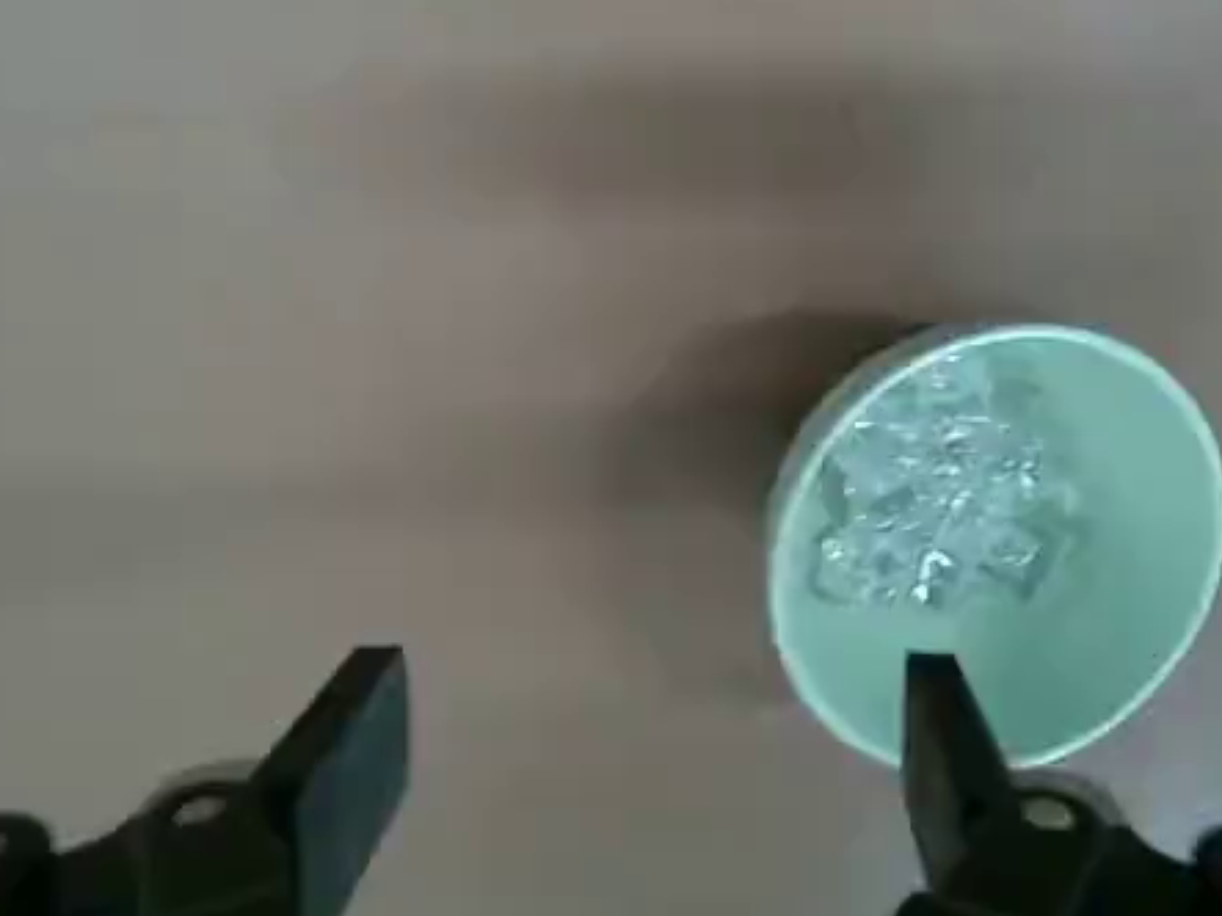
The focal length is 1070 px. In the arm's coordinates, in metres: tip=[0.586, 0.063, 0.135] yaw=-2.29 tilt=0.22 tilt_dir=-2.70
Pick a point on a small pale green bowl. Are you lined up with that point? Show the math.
Small pale green bowl: pixel (1063, 660)
Spot straight below the gripper: (590, 424)
Gap right in the image ≈ 0.112 m
Gap up in the image ≈ -0.053 m
Image right, in the arm's axes = (cos(yaw), sin(yaw)) = (cos(-2.29), sin(-2.29)) = (-0.659, -0.752)
Image up, in the arm's axes = (-sin(yaw), cos(yaw)) = (0.752, -0.659)
Move = gap right * image right + gap up * image up = 0.112 * (-0.659, -0.752) + (-0.053) * (0.752, -0.659) = (-0.114, -0.049) m
Goal = tip + move = (0.586, 0.063) + (-0.114, -0.049) = (0.472, 0.014) m
Distance to move = sqrt((-0.114)^2 + (-0.049)^2) = 0.124 m
Lined up (within 0.02 m)? 0.124 >= 0.02, so no
